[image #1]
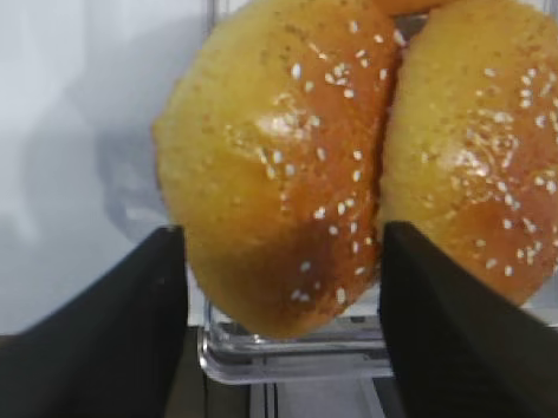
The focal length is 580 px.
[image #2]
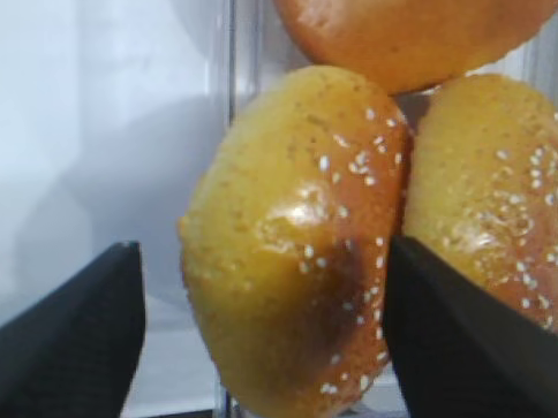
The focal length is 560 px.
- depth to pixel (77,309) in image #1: 8.6 centimeters
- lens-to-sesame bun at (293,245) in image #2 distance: 11.9 centimeters
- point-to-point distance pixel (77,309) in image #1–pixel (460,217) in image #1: 8.8 centimeters
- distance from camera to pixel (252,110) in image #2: 13.1 centimeters
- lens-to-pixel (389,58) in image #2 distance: 16.1 centimeters
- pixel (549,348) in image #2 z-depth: 7.8 centimeters
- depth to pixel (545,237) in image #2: 14.3 centimeters
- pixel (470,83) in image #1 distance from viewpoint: 13.5 centimeters
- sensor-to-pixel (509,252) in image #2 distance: 13.7 centimeters
